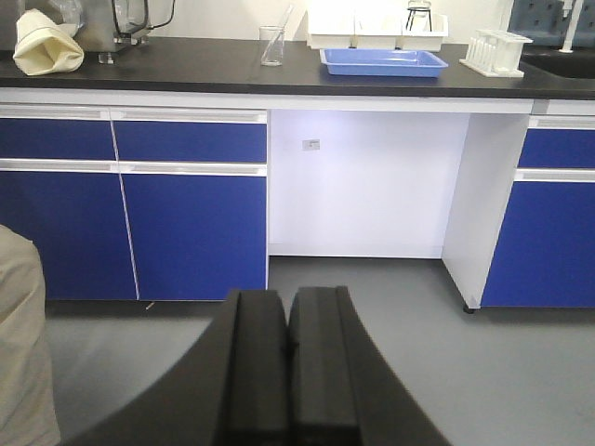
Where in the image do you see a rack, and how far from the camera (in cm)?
x=495, y=51, 121cm

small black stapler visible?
No

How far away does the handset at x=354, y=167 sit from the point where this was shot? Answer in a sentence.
I don't see any handset in this image.

